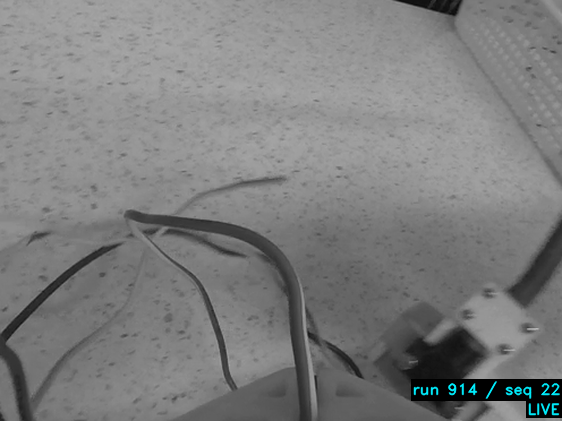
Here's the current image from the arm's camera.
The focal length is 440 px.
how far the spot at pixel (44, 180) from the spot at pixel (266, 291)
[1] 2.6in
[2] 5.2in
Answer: [2] 5.2in
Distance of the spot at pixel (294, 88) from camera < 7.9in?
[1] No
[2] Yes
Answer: [1] No
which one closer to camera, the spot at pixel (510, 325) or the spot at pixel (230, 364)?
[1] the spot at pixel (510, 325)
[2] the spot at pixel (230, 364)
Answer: [1] the spot at pixel (510, 325)
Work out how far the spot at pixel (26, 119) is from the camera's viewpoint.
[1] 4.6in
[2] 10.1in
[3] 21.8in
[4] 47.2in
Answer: [2] 10.1in
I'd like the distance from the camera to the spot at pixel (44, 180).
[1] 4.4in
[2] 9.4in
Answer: [2] 9.4in
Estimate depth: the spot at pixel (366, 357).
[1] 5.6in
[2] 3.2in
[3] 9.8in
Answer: [3] 9.8in
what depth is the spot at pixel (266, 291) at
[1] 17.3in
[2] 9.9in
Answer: [2] 9.9in
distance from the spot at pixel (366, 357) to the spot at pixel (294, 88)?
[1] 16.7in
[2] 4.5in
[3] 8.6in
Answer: [3] 8.6in
